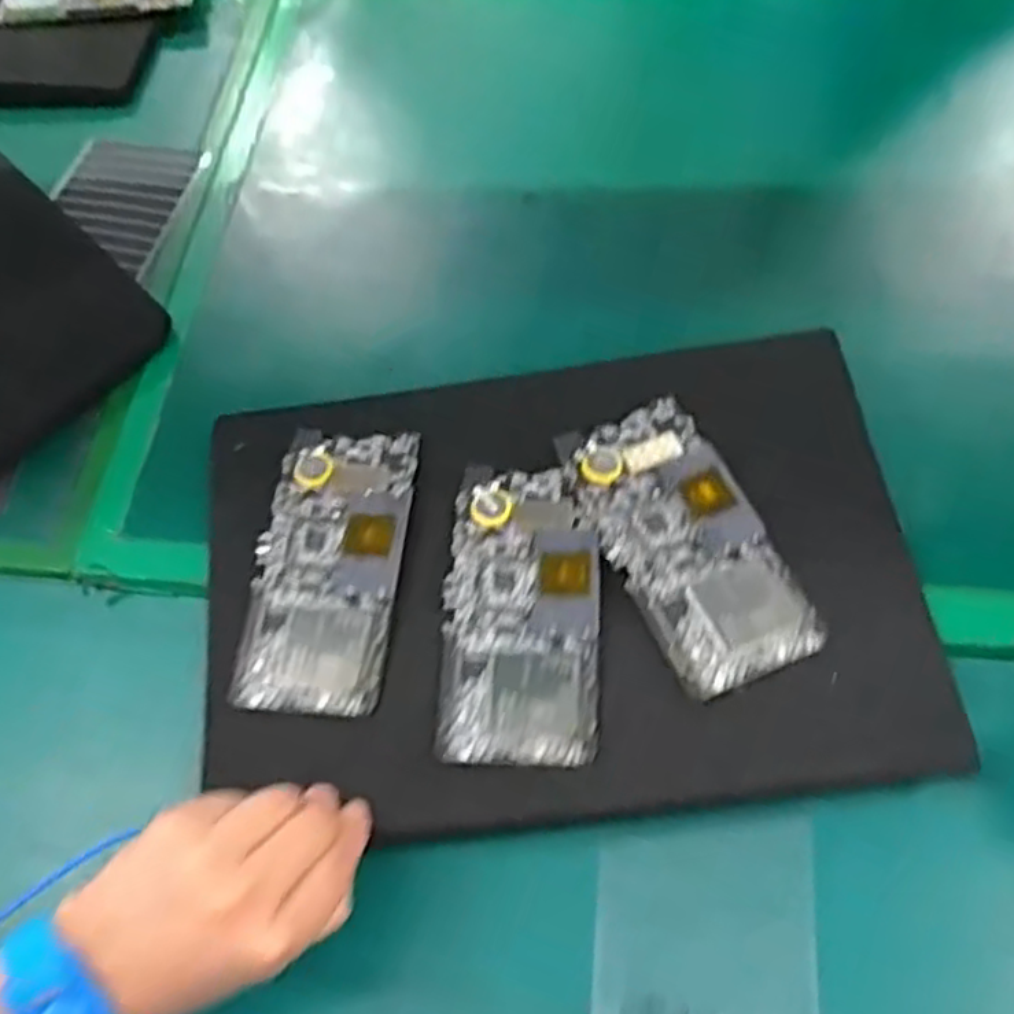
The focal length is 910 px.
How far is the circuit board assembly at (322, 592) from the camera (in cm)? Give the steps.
Edge pixels: (353, 438), (302, 715)
True span ≈ 14.4 cm
Span in pixels = sqrt((353 - 302)^2 + (715 - 438)^2) = 282 px
Distance = focal length * true span / span in pixels = 910 * 14.4 / 282 = 46.5 cm
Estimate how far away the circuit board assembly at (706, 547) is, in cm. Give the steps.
Edge pixels: (611, 423), (764, 677)
True span ≈ 14.6 cm
Span in pixels = sqrt((764 - 611)^2 + (677 - 423)^2) = 297 px
Distance = focal length * true span / span in pixels = 910 * 14.6 / 297 = 44.7 cm
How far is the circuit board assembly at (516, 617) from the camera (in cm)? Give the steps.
Edge pixels: (525, 471), (510, 767)
True span ≈ 14.4 cm
Span in pixels = sqrt((525 - 510)^2 + (767 - 471)^2) = 296 px
Distance = focal length * true span / span in pixels = 910 * 14.4 / 296 = 44.3 cm
